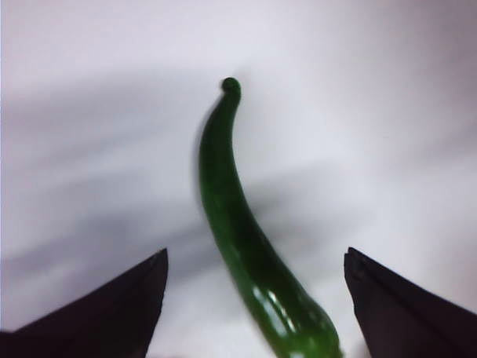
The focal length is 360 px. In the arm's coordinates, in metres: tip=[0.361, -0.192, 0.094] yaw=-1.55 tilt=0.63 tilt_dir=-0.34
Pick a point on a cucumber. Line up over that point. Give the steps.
Cucumber: pixel (236, 213)
Spot straight below the gripper: (235, 263)
Error right in the image ≈ 0.001 m
Error up in the image ≈ 0.025 m
Image right, in the arm's axes = (cos(yaw), sin(yaw)) = (cos(-1.55), sin(-1.55)) = (0.021, -1.000)
Image up, in the arm's axes = (-sin(yaw), cos(yaw)) = (1.000, 0.021)
Move = error right × image right + error up × image up = 0.001 × (0.021, -1.000) + 0.025 × (1.000, 0.021) = (0.025, 0.000) m
New position = tip + move = (0.361, -0.192) + (0.025, 0.000) = (0.386, -0.192) m
Distance to move = √(0.025² + 0.000²) = 0.025 m
Lined up before the move (within 0.02 m)? 0.025 ≥ 0.02, so no
